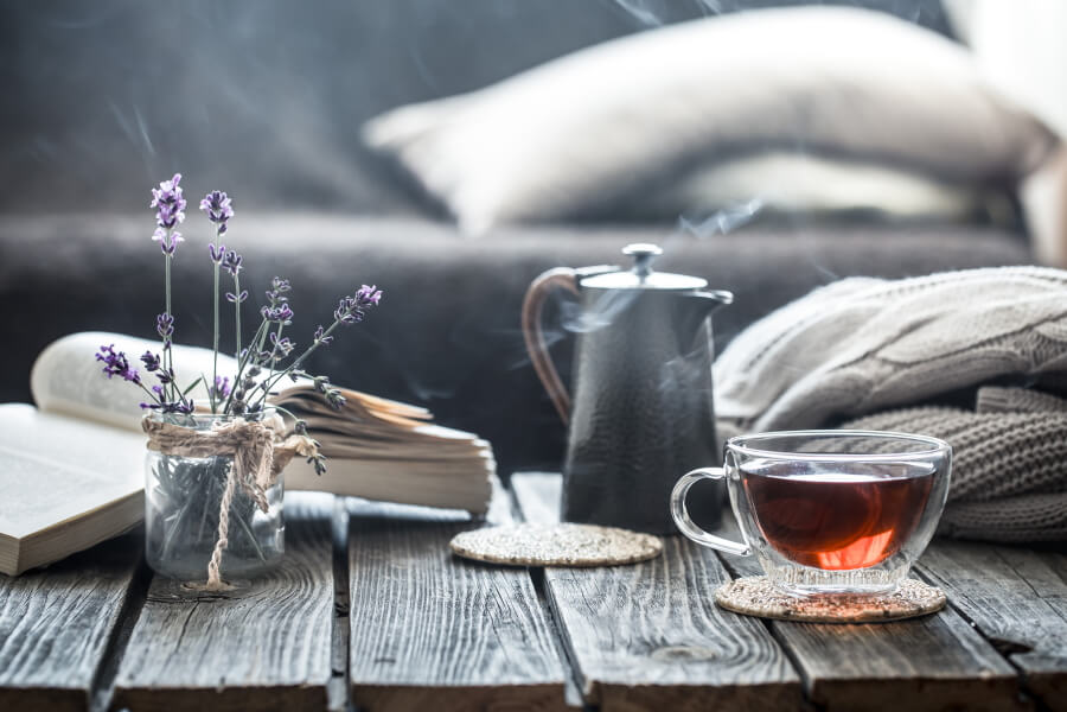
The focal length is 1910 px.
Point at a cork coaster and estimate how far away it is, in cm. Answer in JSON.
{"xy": [829, 604], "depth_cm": 86.8}
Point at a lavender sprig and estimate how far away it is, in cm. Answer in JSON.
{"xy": [170, 245], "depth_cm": 95.8}
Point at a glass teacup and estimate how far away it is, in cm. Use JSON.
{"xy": [828, 504], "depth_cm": 85.7}
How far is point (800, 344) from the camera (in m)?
1.11
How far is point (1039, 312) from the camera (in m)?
1.01
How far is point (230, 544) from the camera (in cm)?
91.9
